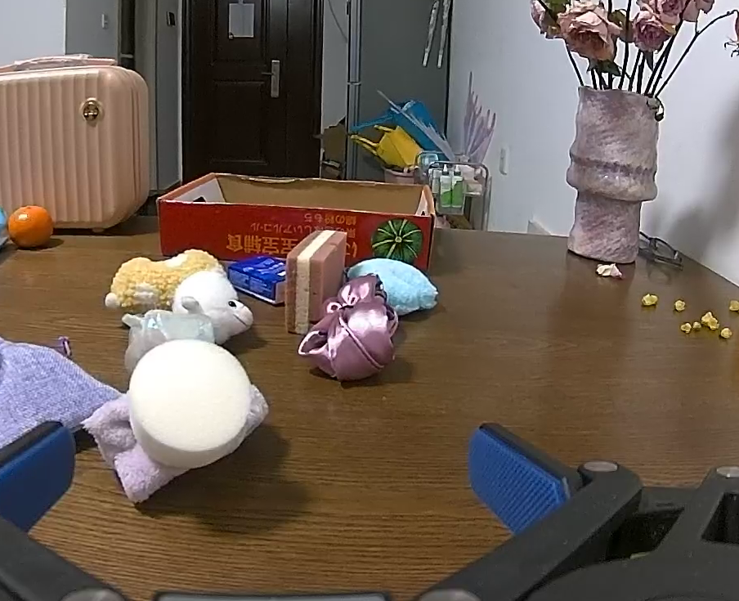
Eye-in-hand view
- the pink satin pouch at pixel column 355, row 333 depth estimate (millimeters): 443
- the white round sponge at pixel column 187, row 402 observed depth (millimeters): 275
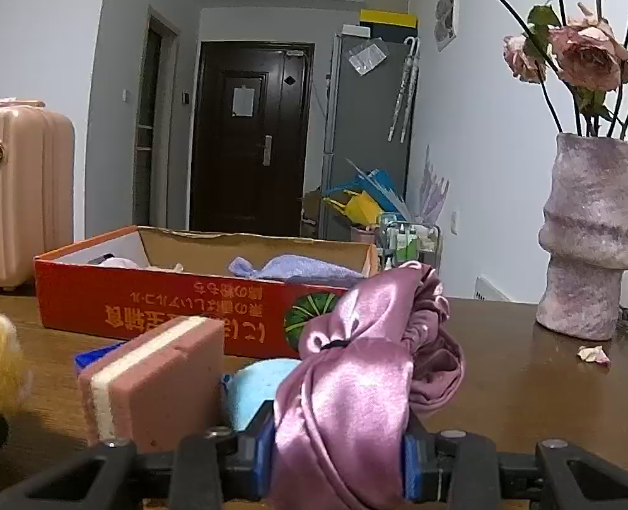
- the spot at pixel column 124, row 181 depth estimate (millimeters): 3267
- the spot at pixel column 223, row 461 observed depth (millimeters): 92
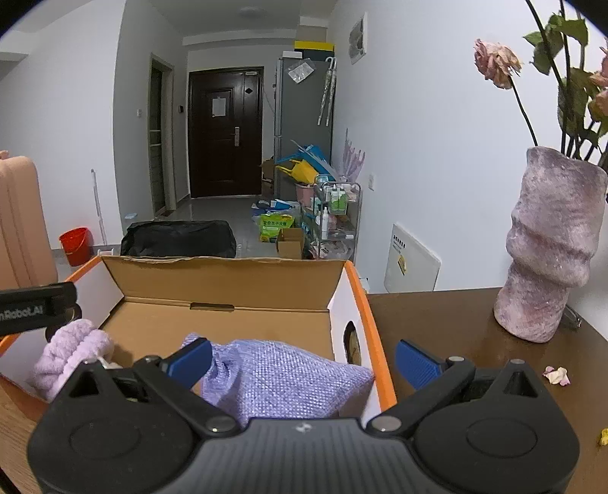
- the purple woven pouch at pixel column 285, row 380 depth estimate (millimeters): 148
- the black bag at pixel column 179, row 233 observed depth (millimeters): 981
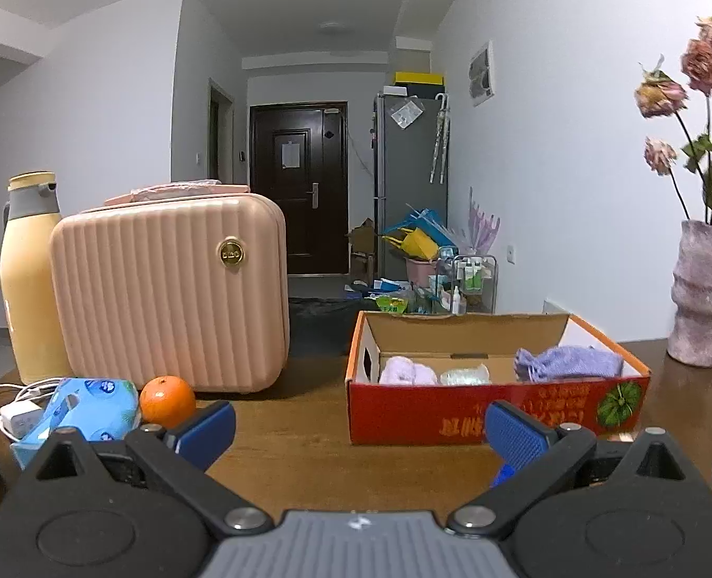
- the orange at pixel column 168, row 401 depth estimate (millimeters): 361
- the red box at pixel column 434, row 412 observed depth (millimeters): 346
